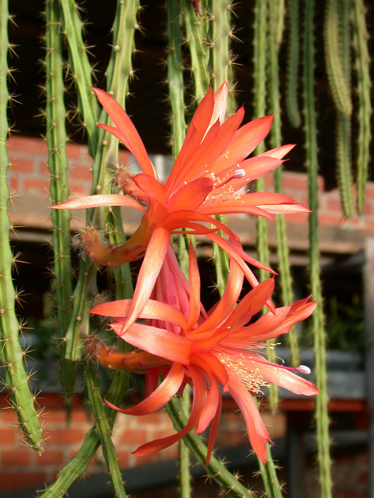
distance camera the red-orange bloom at (190, 189)
Round it. About 34cm
From the camera's point of view, is the flower petal at (149, 272) more than 50cm away? Nope
camera to the spot at pixel (200, 126) distance pls
Round it. About 34cm
Could you tell me how far apart the red-orange bloom at (190, 189) and the flower petal at (149, 272) really are? Round it. About 3cm
